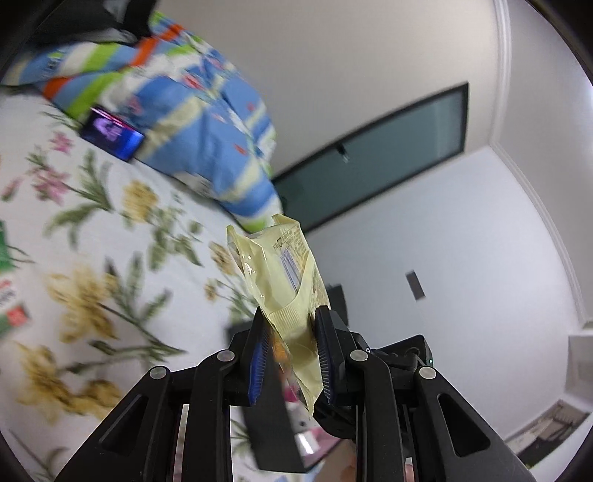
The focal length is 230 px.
depth of the spot at column 331, row 271
In m, please. Roughly is fine. Tell me briefly.
I'd estimate 2.14 m.

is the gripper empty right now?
No, it's holding something.

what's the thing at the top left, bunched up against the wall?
A colourful striped quilt.

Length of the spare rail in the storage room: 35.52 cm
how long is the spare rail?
35.52 cm

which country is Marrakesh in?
Morocco

I'm checking: the spot at column 203, row 275 further than 0.24 m from the camera? (Y/N)
Y

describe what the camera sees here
A black gripper holds a pale yellow packet over a bed with a floral sheet, with a phone and a bunched-up striped quilt further back and a door and white walls beyond.

